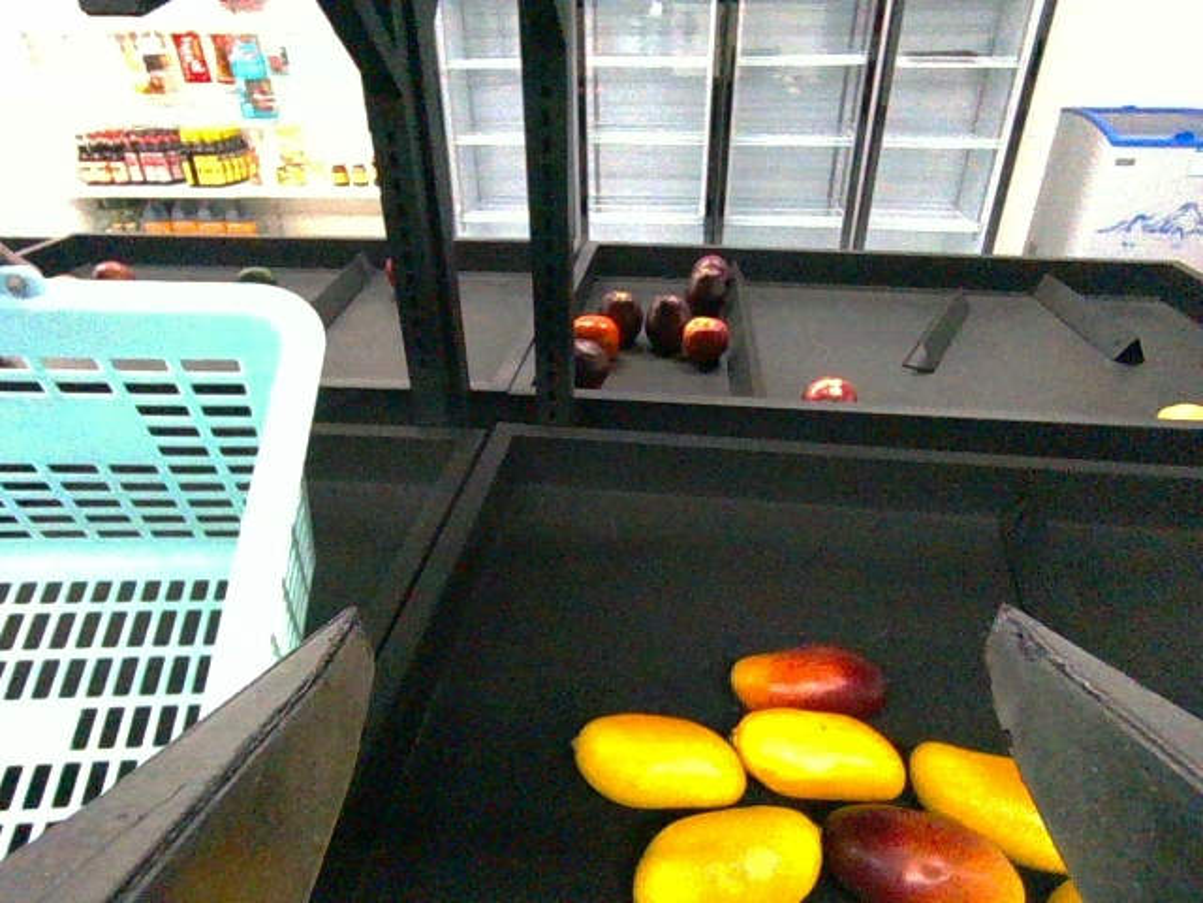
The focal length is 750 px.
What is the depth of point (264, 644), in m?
0.244
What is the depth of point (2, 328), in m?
0.319
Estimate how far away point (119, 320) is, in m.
0.322
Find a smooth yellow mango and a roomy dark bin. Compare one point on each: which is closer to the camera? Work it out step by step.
Smooth yellow mango: pixel (658, 759), depth ≈ 52.0 cm
Roomy dark bin: pixel (621, 546), depth ≈ 79.3 cm
Comparison: 52.0 < 79.3
Answer: smooth yellow mango
